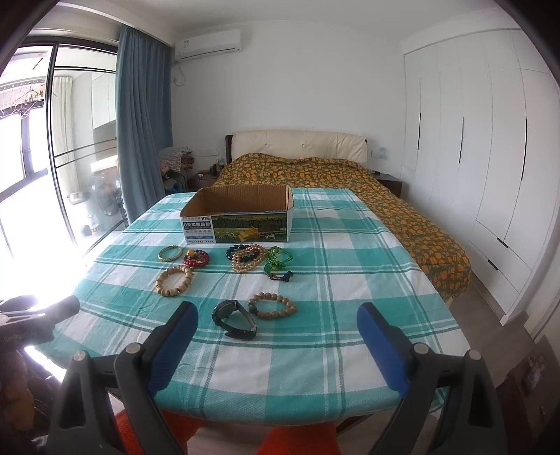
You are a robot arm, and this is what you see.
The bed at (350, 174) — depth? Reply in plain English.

It's roughly 86.8 inches from the lens.

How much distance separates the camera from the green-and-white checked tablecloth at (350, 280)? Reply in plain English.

Maybe 16.2 inches.

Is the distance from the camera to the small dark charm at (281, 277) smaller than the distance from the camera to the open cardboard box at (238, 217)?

yes

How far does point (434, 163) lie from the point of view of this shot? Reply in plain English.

That's 71.3 inches.

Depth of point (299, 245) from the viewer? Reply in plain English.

It's roughly 20.9 inches from the lens.

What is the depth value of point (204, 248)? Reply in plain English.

Somewhere near 20.9 inches.

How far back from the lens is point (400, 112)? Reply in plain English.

It's roughly 85.0 inches from the lens.

